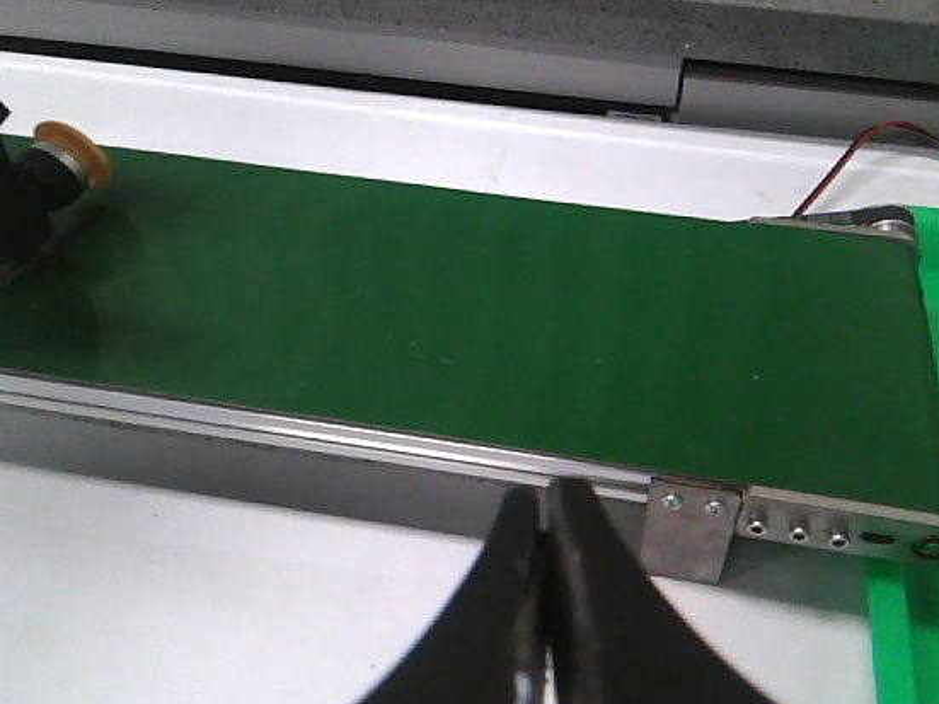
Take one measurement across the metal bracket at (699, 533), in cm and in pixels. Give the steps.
Real size ≈ 3.3 cm
Edge pixels: (645, 524), (730, 538)
Size in pixels = √((730 − 645)² + (538 − 524)²) = 86 px
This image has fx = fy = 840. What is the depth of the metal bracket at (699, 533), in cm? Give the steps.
Distance from the camera = focal length × real size / size in pixels = 840 × 3.3 / 86 = 32.2 cm
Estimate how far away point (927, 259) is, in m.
0.475
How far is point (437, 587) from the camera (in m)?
0.350
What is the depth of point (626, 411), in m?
0.326
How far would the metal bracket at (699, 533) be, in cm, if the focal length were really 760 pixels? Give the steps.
Distance from the camera = focal length × real size / size in pixels = 760 × 3.3 / 86 = 29.2 cm
